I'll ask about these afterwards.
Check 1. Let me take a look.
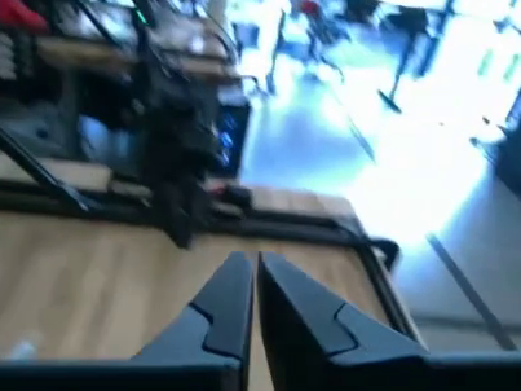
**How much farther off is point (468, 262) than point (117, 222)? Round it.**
How much farther point (468, 262) is than point (117, 222) from the camera: 1.6 m.

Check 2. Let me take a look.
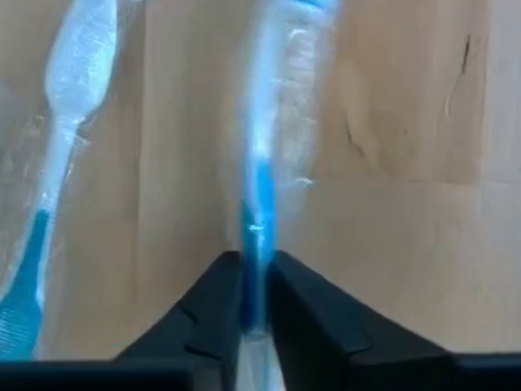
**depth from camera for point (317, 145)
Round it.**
From where the picture was taken, point (317, 145) is about 0.1 m away.

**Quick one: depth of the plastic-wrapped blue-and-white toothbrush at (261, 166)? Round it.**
Relative to the camera, the plastic-wrapped blue-and-white toothbrush at (261, 166) sits at a depth of 0.1 m.

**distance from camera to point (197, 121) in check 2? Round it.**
The z-distance from the camera to point (197, 121) in check 2 is 0.1 m.

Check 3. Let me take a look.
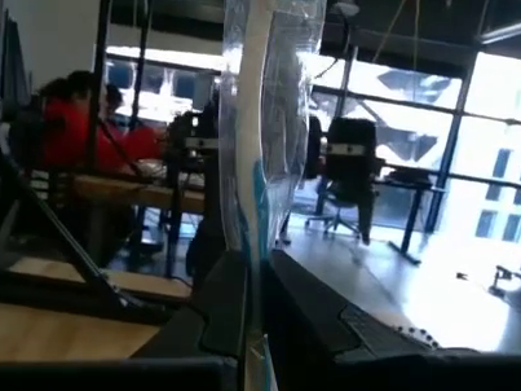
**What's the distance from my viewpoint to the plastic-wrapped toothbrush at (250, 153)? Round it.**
The camera's distance to the plastic-wrapped toothbrush at (250, 153) comes out to 0.1 m.

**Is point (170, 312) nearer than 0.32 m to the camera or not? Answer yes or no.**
No.

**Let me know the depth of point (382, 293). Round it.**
From the lens, point (382, 293) is about 3.1 m away.

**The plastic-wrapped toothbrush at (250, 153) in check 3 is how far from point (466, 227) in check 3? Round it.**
The vector from point (466, 227) in check 3 to the plastic-wrapped toothbrush at (250, 153) in check 3 has a length of 5.0 m.

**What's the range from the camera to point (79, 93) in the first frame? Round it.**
The z-distance from the camera to point (79, 93) in the first frame is 1.6 m.

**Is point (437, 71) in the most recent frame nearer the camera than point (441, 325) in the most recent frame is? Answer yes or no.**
No.

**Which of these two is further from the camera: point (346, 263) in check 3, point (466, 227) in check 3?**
Of point (346, 263) in check 3 and point (466, 227) in check 3, the more remote from the camera is point (466, 227) in check 3.

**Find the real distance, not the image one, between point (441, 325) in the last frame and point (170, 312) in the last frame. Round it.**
The vector from point (441, 325) in the last frame to point (170, 312) in the last frame has a length of 2.6 m.

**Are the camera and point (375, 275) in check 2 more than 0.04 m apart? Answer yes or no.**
Yes.

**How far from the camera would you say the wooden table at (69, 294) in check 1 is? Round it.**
The z-distance from the camera to the wooden table at (69, 294) in check 1 is 0.6 m.

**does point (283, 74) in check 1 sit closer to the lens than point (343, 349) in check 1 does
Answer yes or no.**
No.

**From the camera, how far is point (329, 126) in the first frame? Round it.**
Along the camera's viewing axis, point (329, 126) in the first frame is 3.6 m out.

